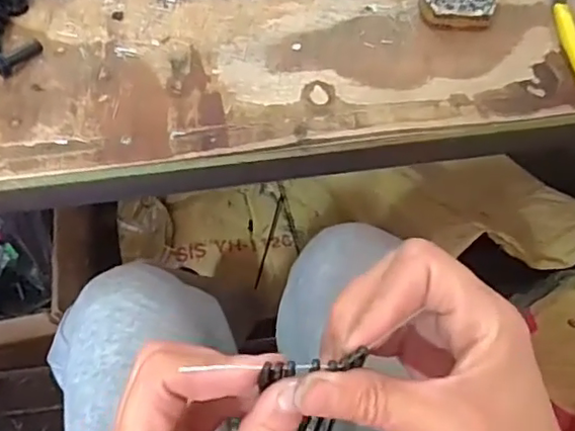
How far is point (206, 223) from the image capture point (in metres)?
1.182

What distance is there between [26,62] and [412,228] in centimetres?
57.4

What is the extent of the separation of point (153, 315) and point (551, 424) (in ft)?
1.017

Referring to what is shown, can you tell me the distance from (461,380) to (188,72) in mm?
331

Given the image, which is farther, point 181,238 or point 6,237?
point 181,238

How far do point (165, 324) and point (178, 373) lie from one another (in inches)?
10.24

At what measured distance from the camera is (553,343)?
93.3 cm

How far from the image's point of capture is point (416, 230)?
0.872 meters

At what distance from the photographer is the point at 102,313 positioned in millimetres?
448

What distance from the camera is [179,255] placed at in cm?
115.4

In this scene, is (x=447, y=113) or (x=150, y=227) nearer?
(x=447, y=113)

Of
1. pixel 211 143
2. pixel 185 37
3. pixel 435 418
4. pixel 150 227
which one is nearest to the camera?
pixel 435 418

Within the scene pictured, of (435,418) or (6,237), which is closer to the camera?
(435,418)

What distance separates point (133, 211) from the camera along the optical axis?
116.8 centimetres

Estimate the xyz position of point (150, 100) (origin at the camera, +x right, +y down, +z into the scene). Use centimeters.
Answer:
(-10.4, -8.7, 45.9)

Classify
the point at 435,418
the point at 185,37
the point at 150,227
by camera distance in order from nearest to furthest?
the point at 435,418 → the point at 185,37 → the point at 150,227

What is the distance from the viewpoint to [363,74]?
464 millimetres

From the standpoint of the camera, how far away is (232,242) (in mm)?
1170

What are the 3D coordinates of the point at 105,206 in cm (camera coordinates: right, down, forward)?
(-35.5, -1.7, 119.0)

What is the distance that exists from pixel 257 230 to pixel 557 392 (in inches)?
23.83

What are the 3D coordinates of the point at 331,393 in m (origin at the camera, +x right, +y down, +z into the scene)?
(0.016, 0.064, 0.217)

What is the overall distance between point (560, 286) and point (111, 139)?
0.747m

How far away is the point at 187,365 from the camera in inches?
8.68
